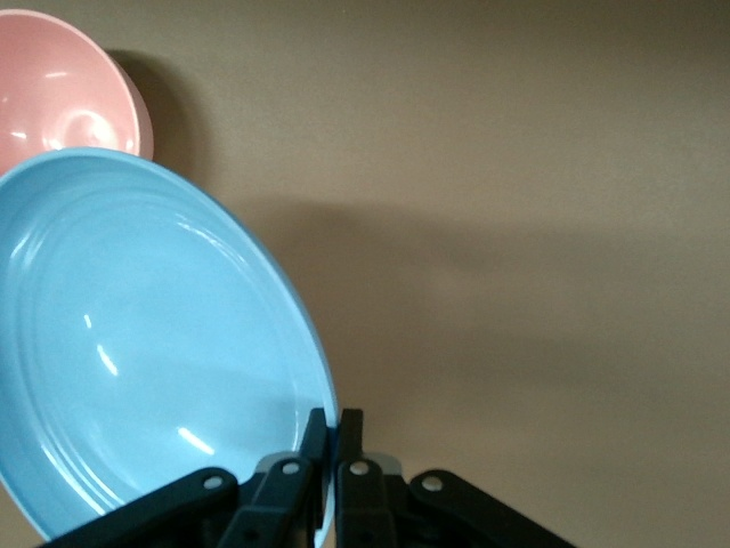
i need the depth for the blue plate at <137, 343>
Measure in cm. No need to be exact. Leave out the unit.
18

